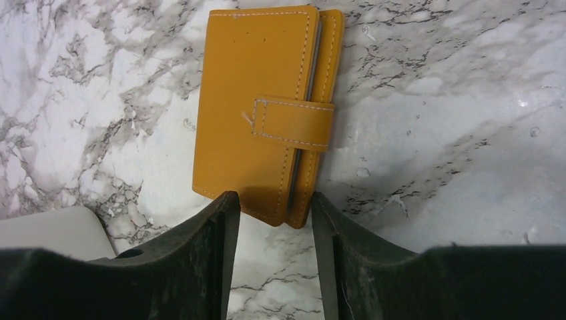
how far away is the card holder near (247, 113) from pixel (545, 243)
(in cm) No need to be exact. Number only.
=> 14
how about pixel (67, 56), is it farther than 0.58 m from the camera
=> No
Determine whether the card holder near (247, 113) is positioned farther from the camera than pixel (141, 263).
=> Yes
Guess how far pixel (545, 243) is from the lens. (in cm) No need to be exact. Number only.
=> 11
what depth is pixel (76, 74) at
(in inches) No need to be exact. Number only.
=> 10
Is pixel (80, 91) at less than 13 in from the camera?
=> Yes
